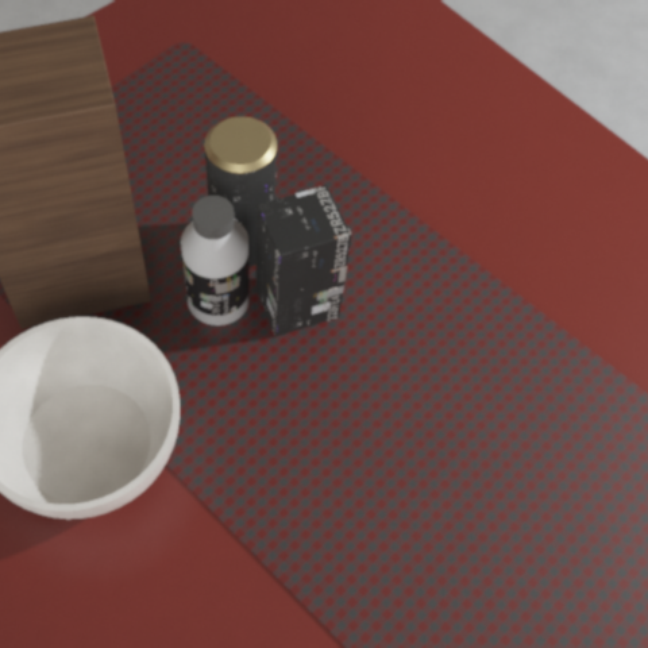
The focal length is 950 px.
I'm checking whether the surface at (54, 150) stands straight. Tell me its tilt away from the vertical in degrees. 0
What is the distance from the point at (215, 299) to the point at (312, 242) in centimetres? 10
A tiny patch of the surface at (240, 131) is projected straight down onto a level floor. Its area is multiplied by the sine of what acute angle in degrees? 90
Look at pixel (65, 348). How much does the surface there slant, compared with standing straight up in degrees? 18
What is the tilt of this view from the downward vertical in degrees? 30
